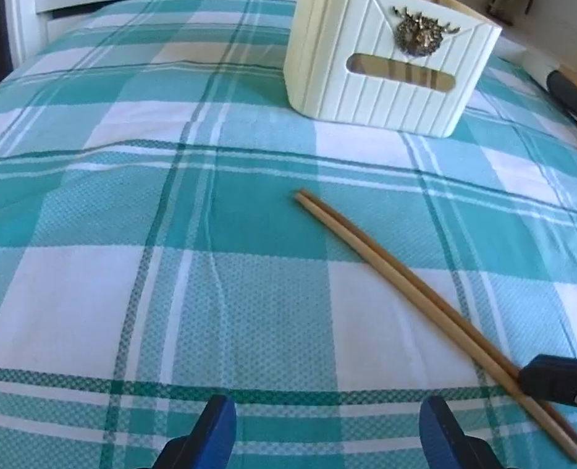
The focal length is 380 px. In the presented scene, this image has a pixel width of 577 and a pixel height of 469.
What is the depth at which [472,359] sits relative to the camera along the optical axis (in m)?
0.177

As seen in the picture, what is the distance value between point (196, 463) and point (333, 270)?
0.464 feet

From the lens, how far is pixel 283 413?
0.483ft

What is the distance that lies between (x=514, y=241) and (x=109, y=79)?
403mm

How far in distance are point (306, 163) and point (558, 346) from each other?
0.698 feet

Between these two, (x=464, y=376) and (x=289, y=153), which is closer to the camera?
(x=464, y=376)

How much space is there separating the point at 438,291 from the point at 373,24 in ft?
0.664

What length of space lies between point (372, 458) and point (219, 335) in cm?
8.8

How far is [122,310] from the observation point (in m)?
0.171

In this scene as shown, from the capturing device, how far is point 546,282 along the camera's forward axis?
9.02 inches

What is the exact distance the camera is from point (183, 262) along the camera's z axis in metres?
0.196

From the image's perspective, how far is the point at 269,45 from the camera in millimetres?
448

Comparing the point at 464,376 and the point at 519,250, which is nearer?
the point at 464,376

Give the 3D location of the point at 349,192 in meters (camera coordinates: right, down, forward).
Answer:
(0.041, -0.029, 0.256)

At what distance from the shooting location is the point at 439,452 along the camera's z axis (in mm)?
83

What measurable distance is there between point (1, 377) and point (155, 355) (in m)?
0.083

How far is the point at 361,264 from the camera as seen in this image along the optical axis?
21.1 centimetres

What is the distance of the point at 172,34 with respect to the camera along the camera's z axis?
1.495 ft

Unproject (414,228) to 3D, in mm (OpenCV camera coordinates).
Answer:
(82, -5, 241)

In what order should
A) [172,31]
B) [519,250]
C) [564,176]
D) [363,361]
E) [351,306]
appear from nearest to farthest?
[363,361] → [351,306] → [519,250] → [564,176] → [172,31]

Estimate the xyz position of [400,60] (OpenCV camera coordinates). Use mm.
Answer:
(85, -145, 280)

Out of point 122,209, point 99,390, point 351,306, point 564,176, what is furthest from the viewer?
point 564,176

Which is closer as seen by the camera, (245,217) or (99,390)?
(99,390)
